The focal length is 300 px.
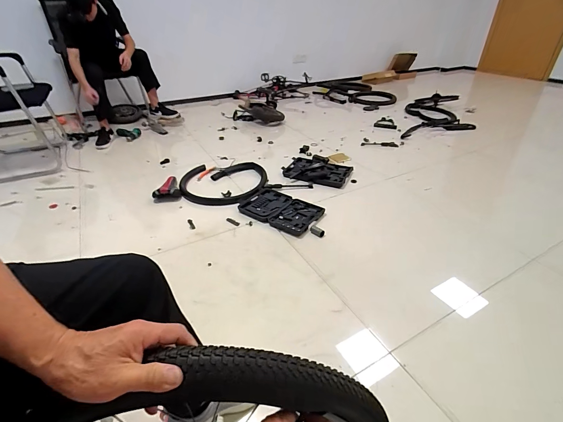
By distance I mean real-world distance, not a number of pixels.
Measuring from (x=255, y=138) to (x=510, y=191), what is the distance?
5.349 ft

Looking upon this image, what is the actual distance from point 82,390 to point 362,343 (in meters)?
0.789

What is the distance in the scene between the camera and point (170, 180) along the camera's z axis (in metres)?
1.681

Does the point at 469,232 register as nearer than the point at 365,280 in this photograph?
No

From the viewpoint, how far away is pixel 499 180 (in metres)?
1.598

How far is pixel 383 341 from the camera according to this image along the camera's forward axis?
90.0 centimetres

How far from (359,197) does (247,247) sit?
0.684 metres

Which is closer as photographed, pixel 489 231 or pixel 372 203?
pixel 489 231

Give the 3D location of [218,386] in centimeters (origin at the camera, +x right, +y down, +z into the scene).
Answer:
(-6.5, 18.3, 31.3)

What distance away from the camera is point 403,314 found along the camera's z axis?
0.986 metres

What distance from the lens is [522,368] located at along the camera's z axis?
32.35 inches

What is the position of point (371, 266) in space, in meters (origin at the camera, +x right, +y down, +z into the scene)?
(0.357, 0.219, 1.191)

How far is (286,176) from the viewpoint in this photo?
1755mm

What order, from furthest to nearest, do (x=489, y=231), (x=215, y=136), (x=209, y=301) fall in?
(x=215, y=136)
(x=489, y=231)
(x=209, y=301)

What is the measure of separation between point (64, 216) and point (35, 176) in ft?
1.940

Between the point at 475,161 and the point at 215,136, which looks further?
the point at 215,136

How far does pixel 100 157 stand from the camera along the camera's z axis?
6.673ft

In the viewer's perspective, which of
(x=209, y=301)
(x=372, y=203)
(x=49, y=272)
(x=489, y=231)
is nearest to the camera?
(x=49, y=272)

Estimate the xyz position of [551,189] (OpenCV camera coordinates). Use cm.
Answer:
(129.1, -10.2, 143.6)

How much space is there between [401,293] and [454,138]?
1.584 metres

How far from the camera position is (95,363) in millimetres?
290

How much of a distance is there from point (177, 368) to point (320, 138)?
6.773 feet

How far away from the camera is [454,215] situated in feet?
4.681
